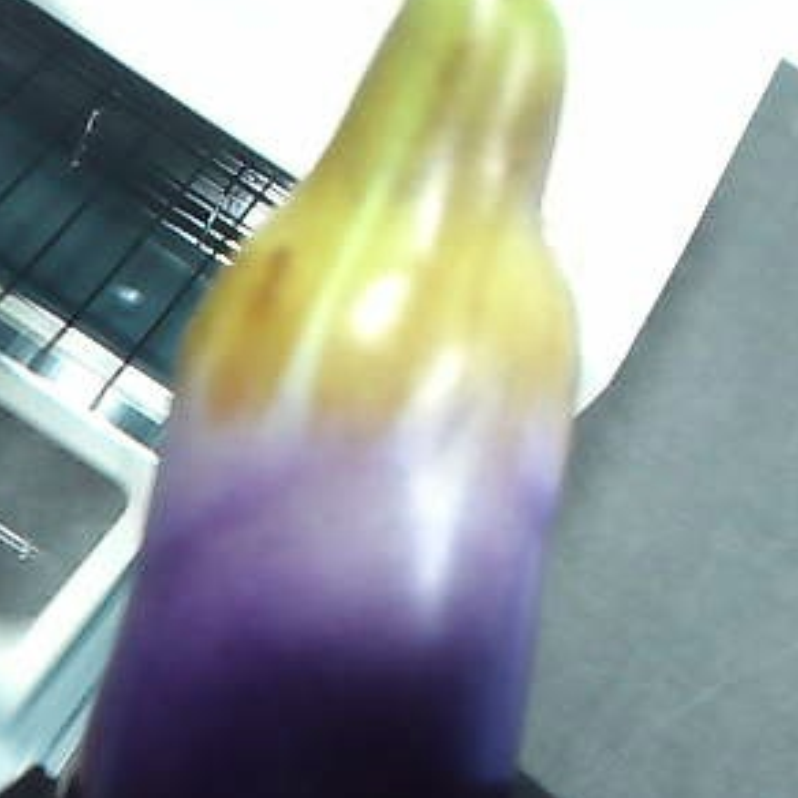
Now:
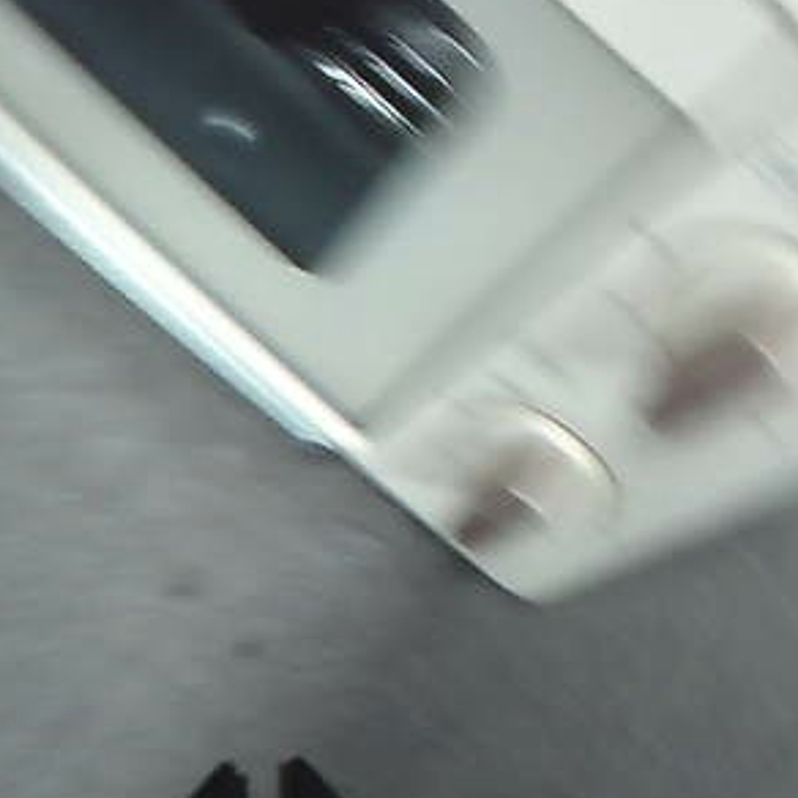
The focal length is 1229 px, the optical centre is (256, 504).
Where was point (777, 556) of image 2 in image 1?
[581, 552]
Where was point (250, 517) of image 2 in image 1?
hidden
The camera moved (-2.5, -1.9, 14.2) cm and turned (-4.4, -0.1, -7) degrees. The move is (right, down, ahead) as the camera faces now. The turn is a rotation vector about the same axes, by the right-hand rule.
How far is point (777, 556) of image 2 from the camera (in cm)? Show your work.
Match in image 1: (581, 552)
Lens distortion: small
With the camera's turn undone = (581, 552) rotated by (4.4, 0.1, 7) degrees = (580, 497)
Parallax in x = 580 - 777 = -197 px
Pixels from centre = 580 - 256 = 324 px
Depth = (focal length × move right - pixels from centre × move ahead) / parallax = (1229 × (-2.5) - 324 × 14.2) / (-197) = (-3072.5 - 4600.8) / (-197) = -7673.3 / (-197) = 39.0 cm
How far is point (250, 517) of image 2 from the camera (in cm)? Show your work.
Match in image 1: hidden, so can't triangulate
Depth ≈ 34.0 cm
